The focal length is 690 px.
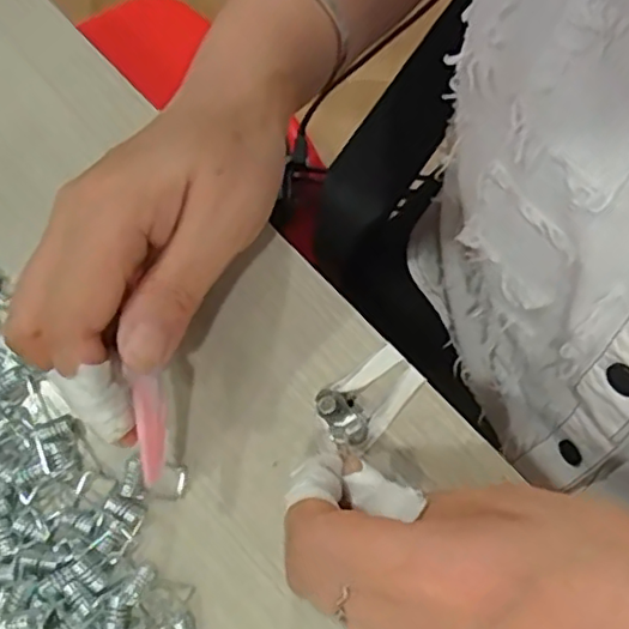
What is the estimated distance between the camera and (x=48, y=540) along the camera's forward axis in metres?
0.253

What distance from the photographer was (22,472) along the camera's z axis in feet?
0.859

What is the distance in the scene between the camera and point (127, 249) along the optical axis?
222 mm

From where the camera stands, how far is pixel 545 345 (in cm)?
30.0

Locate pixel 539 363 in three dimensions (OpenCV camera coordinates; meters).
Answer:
(0.104, 0.023, 0.312)

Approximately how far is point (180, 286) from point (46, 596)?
12.0cm

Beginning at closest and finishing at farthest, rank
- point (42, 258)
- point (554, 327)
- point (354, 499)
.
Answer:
point (354, 499) < point (42, 258) < point (554, 327)

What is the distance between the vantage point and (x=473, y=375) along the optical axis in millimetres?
393

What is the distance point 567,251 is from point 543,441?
0.471 feet

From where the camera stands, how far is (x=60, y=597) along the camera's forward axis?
243 mm

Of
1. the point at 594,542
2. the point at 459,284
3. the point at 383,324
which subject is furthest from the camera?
the point at 383,324

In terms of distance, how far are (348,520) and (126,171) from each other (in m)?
0.126

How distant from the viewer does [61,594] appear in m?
0.243

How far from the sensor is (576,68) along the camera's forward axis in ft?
0.706

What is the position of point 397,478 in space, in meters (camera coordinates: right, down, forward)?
(0.031, 0.061, 0.251)

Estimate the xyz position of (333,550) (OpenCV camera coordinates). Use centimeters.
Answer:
(0.5, 6.2, 17.7)

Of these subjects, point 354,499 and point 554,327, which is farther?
point 554,327

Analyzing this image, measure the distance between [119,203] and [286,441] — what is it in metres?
0.103

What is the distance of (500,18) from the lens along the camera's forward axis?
0.768 feet

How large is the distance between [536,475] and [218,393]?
0.621ft

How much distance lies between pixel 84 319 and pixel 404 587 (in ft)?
0.409

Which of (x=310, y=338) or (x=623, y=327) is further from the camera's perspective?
(x=310, y=338)
